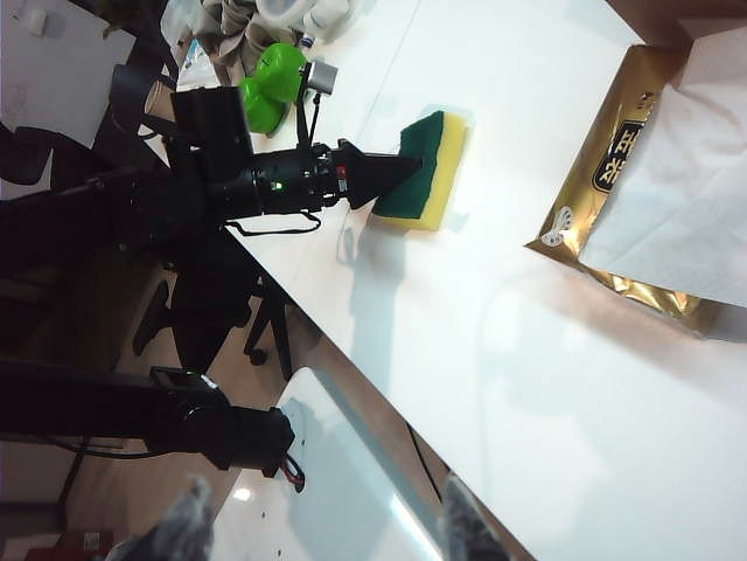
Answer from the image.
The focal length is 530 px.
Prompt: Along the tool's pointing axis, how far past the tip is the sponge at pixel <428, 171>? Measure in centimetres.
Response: About 39.6 cm.

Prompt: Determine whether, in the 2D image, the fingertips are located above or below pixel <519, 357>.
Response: Below.

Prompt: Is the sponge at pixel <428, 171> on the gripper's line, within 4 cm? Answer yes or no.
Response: No.

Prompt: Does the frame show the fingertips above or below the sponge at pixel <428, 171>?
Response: Below.

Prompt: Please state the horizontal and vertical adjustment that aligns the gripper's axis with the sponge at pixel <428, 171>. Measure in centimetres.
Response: Right by 4.4 cm; down by 8.5 cm.

